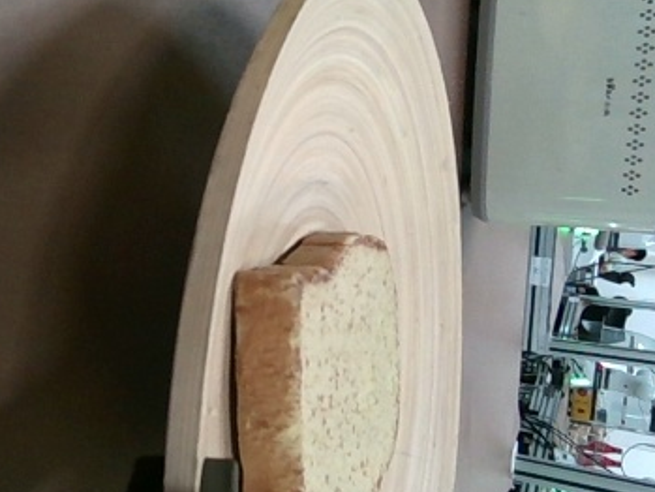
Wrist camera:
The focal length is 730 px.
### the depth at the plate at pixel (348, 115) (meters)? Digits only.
0.261

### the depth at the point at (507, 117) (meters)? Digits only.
0.703

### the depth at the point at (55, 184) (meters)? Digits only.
0.188

